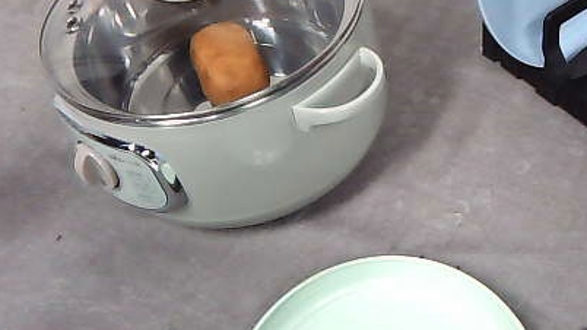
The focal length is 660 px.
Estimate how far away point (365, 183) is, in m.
0.547
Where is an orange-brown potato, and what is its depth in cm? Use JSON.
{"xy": [231, 70], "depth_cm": 50.7}
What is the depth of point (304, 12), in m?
0.553
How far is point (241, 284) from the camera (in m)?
0.501
